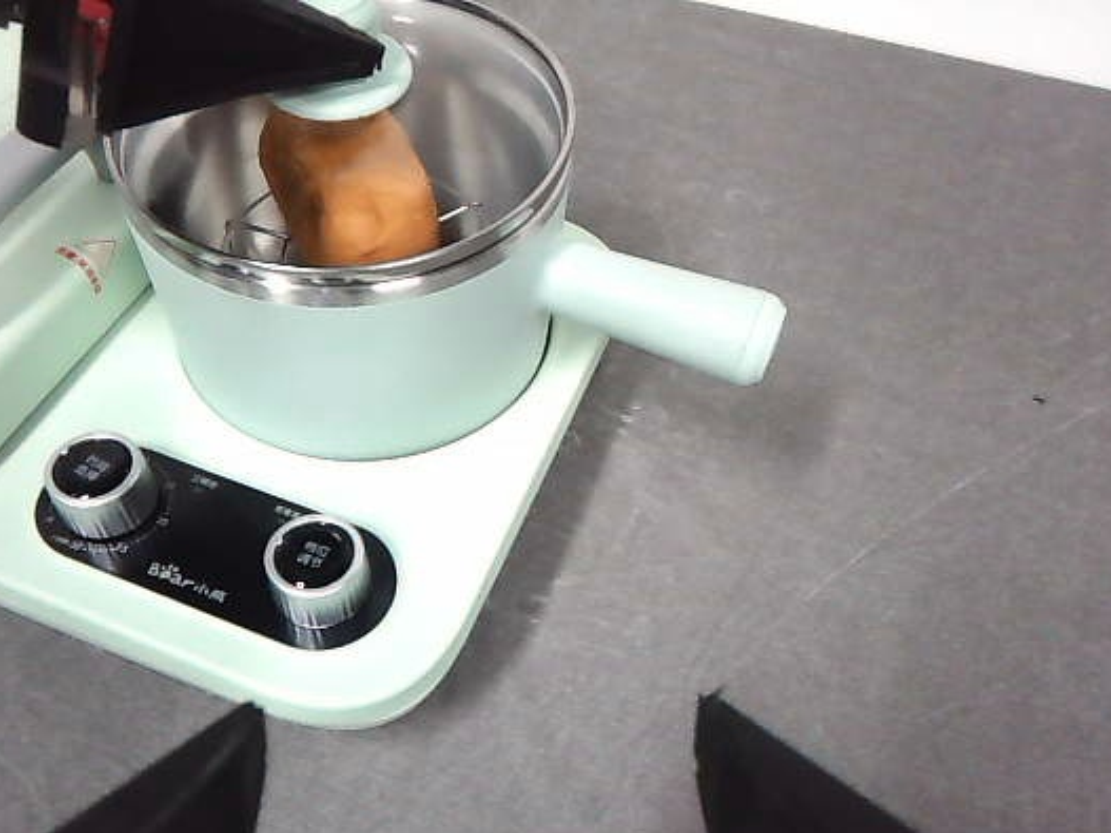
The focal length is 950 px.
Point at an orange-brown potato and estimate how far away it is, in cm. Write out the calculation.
Location: (348, 180)
Opposite edges: (270, 187), (431, 187)
Size in the image = 431 - 270 = 161 px
Actual size ≈ 5.9 cm
Depth = focal length · actual size / size in the image = 950 · 5.9 / 161 = 34.8 cm
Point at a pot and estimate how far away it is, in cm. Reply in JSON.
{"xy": [386, 359], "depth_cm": 31.2}
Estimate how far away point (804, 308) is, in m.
0.486
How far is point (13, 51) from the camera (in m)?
0.452
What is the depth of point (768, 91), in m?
0.597
